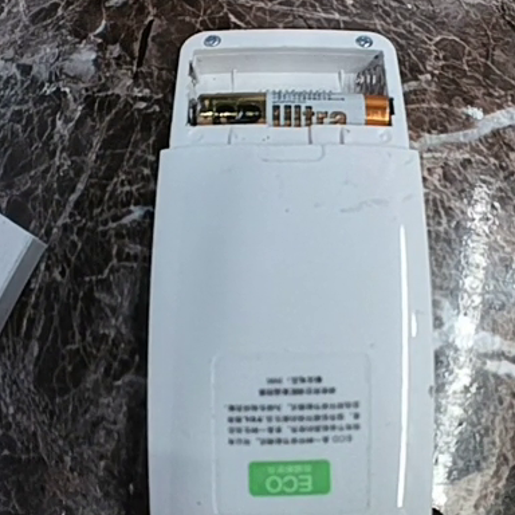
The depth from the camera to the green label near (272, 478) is 7.8 cm.
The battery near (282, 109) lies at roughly 9.3 cm from the camera.
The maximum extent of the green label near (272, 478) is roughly 1.5 cm.
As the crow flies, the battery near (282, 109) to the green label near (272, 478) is 7.4 cm.
